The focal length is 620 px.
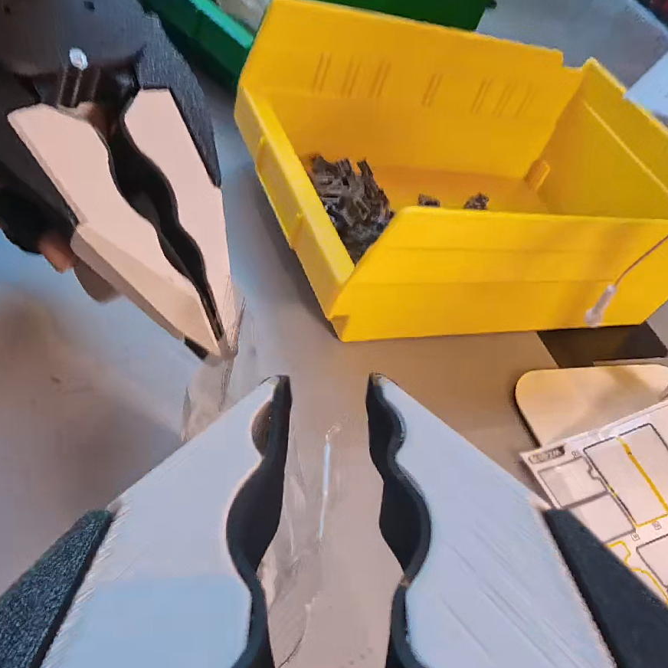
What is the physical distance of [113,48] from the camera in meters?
0.247

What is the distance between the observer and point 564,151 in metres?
0.567

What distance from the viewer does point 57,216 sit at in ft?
0.716

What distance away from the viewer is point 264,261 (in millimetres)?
413

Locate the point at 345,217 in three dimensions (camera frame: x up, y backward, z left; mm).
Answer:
(68, -414, -9)

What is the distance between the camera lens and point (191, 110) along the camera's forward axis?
26.1 centimetres

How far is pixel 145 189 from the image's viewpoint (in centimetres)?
25.2

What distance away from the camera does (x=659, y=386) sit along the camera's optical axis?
43.6cm

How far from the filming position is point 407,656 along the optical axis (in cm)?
6.6

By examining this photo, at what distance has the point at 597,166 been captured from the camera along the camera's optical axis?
53.7cm
